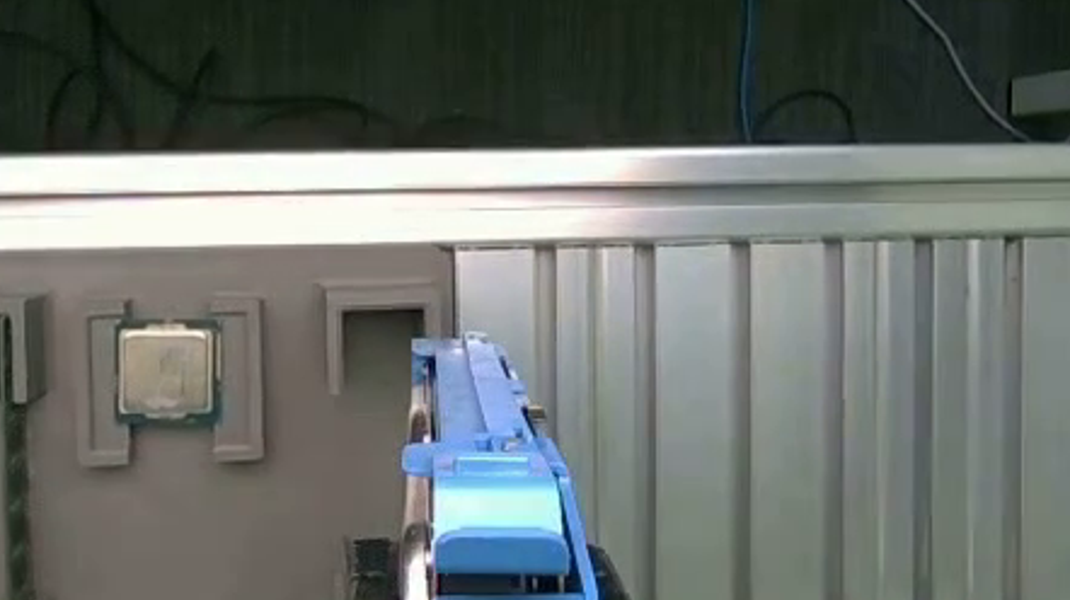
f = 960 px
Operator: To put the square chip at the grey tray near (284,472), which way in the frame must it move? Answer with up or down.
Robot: down
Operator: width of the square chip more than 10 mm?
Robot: yes
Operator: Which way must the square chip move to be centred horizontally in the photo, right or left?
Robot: right
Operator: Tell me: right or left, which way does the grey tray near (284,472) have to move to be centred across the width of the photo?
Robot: right
